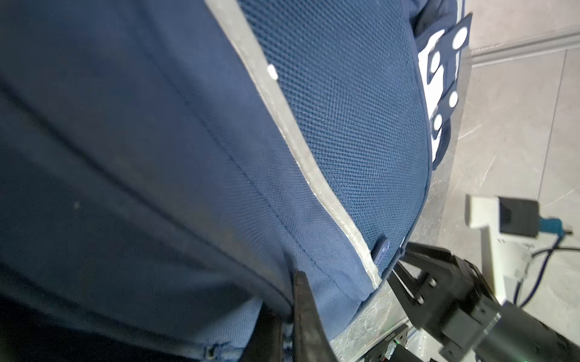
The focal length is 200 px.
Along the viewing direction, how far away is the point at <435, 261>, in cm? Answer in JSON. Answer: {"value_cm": 19.9}
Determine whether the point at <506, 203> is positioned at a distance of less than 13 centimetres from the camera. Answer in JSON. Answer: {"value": false}
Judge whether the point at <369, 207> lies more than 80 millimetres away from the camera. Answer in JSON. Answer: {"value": true}
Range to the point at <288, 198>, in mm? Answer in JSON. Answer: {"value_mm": 81}
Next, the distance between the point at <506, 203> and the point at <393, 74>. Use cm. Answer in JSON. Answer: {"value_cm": 17.9}
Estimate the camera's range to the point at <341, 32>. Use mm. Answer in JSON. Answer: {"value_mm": 68}
